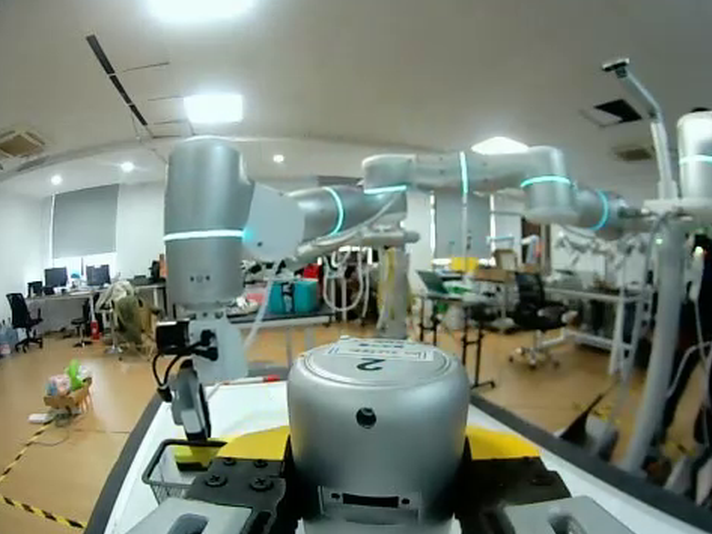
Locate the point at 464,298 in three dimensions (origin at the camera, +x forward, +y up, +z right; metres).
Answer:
(2.280, -0.231, 0.808)

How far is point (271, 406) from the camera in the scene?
55.4cm

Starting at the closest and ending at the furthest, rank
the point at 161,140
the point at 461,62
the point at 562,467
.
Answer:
the point at 562,467
the point at 461,62
the point at 161,140

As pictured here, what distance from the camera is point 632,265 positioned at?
8.723 ft

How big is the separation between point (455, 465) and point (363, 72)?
2929mm

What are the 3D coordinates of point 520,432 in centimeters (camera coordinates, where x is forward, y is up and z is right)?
(41.6, -26.6, 26.3)

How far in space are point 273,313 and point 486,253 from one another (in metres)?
4.272

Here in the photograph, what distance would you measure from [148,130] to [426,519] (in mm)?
4191

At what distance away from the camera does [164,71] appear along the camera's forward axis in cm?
191.3

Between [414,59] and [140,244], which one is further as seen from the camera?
[140,244]

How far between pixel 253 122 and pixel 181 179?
3.591m

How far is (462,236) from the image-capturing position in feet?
16.211

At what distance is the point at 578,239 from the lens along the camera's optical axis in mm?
3103

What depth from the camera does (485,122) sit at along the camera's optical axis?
3.223 metres

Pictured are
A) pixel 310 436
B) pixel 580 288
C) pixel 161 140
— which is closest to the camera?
pixel 310 436

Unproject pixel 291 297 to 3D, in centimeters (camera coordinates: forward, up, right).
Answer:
(164.7, -15.5, -34.0)

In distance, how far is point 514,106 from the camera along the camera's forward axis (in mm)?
2699

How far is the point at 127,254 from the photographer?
4289 millimetres

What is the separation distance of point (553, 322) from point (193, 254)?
3264 mm

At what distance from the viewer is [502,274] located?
13.183 ft

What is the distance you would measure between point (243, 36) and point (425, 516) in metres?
2.553

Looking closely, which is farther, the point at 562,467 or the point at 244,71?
the point at 244,71

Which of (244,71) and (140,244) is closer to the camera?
(244,71)
